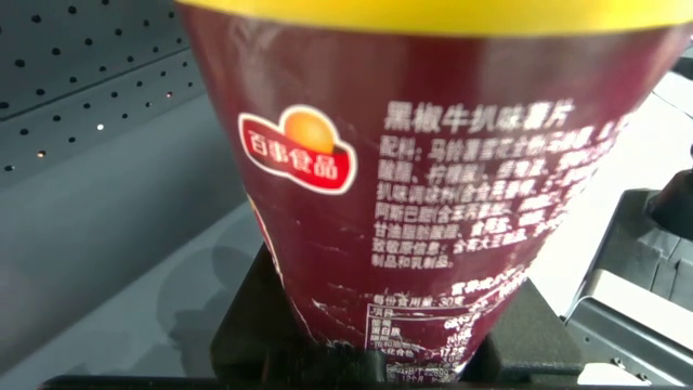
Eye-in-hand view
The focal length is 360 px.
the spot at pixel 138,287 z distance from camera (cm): 23.5
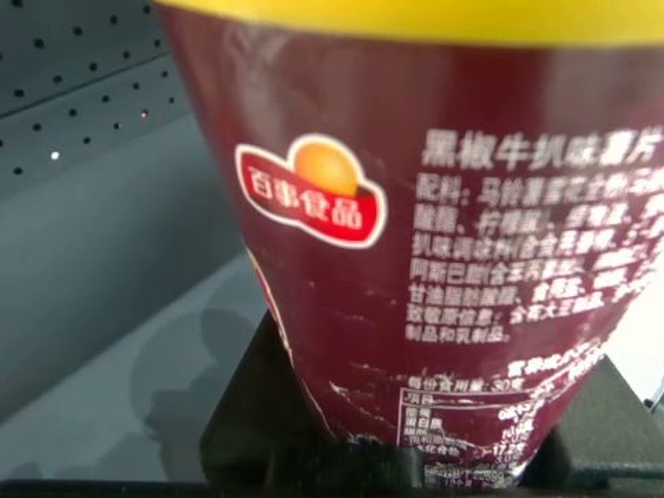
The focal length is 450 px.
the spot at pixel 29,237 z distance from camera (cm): 28.6
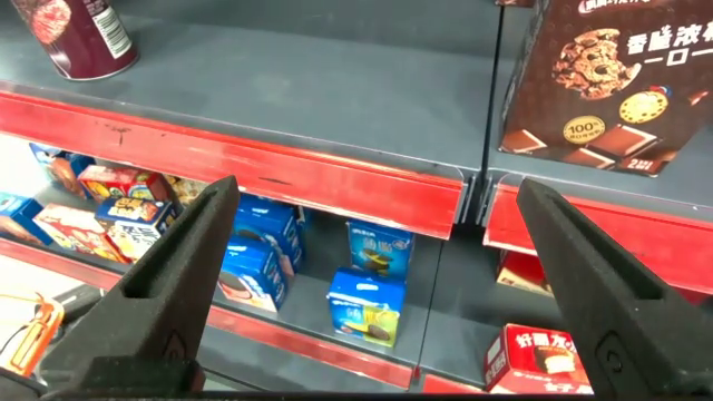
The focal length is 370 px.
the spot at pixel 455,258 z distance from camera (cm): 67.7
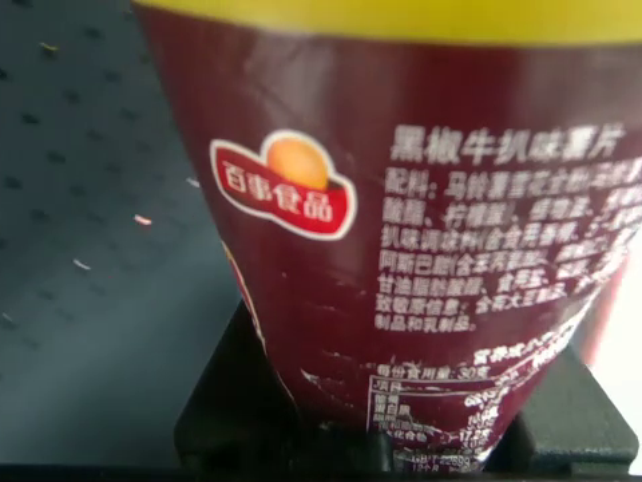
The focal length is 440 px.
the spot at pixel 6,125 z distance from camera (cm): 21.9
